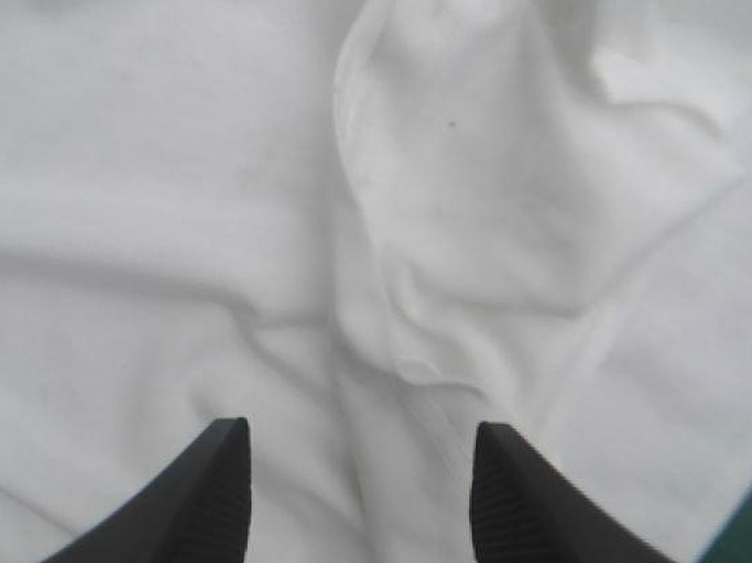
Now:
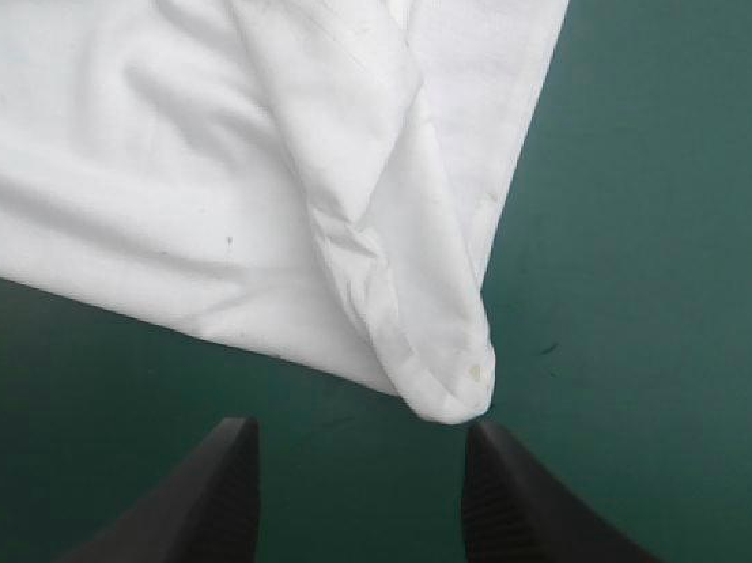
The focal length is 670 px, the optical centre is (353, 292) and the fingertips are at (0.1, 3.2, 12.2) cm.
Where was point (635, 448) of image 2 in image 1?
out of view
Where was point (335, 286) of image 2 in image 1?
out of view
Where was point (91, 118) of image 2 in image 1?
[146, 440]
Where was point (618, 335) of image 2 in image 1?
out of view
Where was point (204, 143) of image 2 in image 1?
[277, 498]
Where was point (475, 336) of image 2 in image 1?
out of view
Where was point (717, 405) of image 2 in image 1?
out of view
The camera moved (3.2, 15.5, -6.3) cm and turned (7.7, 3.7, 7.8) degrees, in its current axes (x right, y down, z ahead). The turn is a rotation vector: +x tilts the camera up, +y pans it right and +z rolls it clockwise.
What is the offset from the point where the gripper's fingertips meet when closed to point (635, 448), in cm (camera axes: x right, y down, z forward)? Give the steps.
In image 1: out of view, so can't triangulate
Estimated depth ≈ 25.5 cm
Right of the camera = (x - centre x) · depth / focal length = (635 - 353) · 25.5 / 670 = 10.7 cm
Down from the camera = (y - centre y) · depth / focal length = (448 - 292) · 25.5 / 670 = 5.9 cm
Offset = (right, down, depth) - fingertips = (10.7, 5.9, 25.5) - (0.1, 3.2, 12.2) = (10.6, 2.7, 13.3) cm
Between the fingers? no
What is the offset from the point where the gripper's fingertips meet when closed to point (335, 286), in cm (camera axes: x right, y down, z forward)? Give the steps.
In image 1: out of view, so can't triangulate
Estimated depth ≈ 26.1 cm
Right of the camera = (x - centre x) · depth / focal length = (335 - 353) · 26.1 / 670 = -0.7 cm
Down from the camera = (y - centre y) · depth / focal length = (286 - 292) · 26.1 / 670 = -0.2 cm
Offset = (right, down, depth) - fingertips = (-0.7, -0.2, 26.1) - (0.1, 3.2, 12.2) = (-0.8, -3.4, 13.9) cm
Between the fingers? no
